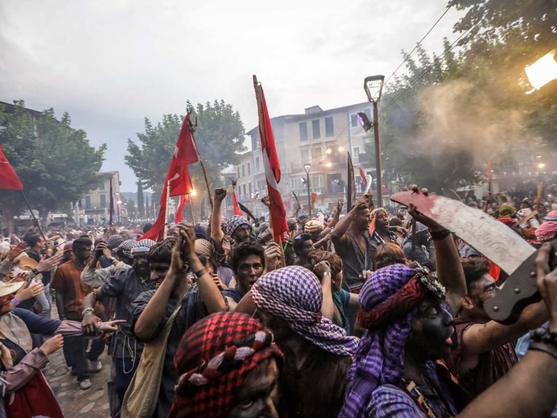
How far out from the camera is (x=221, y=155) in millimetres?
41959

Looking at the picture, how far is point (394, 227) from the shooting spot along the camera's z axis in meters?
7.22

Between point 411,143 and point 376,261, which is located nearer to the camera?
point 376,261

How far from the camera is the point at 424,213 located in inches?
56.8

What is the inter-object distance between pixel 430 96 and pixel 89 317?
2168cm

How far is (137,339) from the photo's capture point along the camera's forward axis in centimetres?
225

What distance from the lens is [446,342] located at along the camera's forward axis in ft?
4.83

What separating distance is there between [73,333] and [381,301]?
9.83 ft

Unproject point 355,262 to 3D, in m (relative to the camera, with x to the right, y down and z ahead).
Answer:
(1.06, 0.74, 4.45)

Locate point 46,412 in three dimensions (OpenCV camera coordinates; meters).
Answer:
(-1.90, 1.66, 2.72)

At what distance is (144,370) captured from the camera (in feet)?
7.40

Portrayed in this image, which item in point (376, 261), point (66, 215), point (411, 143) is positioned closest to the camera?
point (376, 261)

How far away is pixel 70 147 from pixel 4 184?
2850 centimetres

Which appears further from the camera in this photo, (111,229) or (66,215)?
(66,215)

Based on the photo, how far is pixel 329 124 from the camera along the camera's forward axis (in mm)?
46945

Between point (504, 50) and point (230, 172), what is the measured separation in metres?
58.3

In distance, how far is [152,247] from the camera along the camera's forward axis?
311 centimetres

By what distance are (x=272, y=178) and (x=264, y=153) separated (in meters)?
0.32

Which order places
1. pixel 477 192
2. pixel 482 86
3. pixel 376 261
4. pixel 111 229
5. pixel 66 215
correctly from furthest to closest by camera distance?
pixel 66 215
pixel 477 192
pixel 482 86
pixel 111 229
pixel 376 261

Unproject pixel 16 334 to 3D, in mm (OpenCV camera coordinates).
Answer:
(-2258, 1081, 2872)

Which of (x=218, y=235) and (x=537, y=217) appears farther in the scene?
(x=537, y=217)

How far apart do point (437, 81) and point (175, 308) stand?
2390cm

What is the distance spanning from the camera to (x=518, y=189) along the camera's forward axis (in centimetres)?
2427
